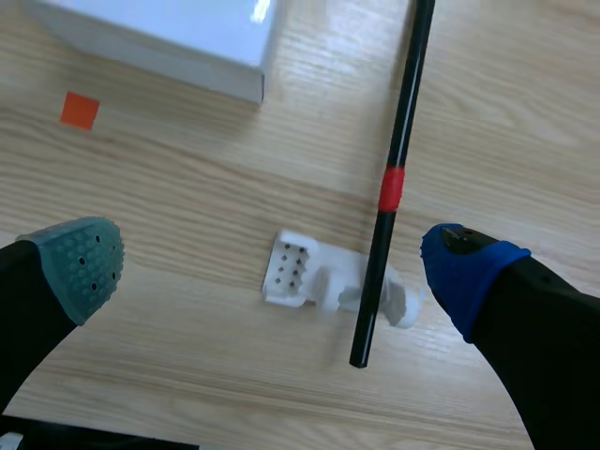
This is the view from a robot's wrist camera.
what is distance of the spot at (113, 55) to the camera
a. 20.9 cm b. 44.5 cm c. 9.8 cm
a. 20.9 cm
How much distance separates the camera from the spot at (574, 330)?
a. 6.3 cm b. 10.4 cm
a. 6.3 cm
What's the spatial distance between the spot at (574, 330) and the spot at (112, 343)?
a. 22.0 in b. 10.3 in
b. 10.3 in
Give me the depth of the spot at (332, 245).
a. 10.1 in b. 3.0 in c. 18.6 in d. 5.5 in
a. 10.1 in
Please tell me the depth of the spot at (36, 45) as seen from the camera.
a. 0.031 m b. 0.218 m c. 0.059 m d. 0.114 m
b. 0.218 m
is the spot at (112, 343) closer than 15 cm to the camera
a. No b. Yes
a. No
